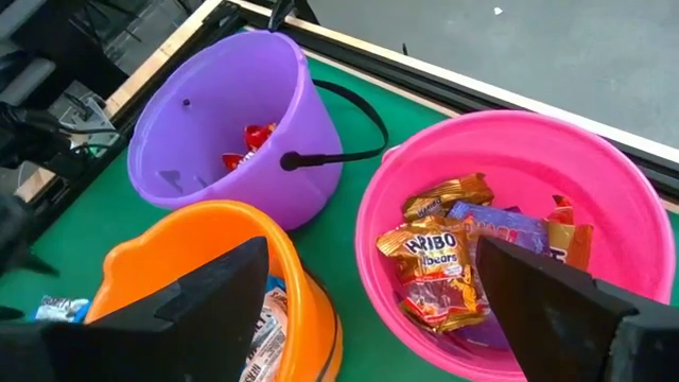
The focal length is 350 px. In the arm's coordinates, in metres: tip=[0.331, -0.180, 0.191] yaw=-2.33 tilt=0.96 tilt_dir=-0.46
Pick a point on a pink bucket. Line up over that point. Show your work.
Pink bucket: at (594, 181)
Going straight down, the gripper lands at: (443, 323)
Error right in the picture ≈ 0.096 m
Error up in the picture ≈ 0.065 m
Picture right, in the arm's axes = (cos(yaw), sin(yaw)) = (cos(-2.33), sin(-2.33)) = (-0.688, -0.725)
Picture up, in the arm's axes = (-sin(yaw), cos(yaw)) = (0.725, -0.688)
Move = error right · picture right + error up · picture up = 0.096 · (-0.688, -0.725) + 0.065 · (0.725, -0.688) = (-0.019, -0.114) m
New position = tip + move = (0.331, -0.180) + (-0.019, -0.114) = (0.312, -0.294) m
Distance to move = √((-0.019)² + (-0.114)²) = 0.116 m
Lined up already (within 0.02 m)? 0.116 ≥ 0.02, so no
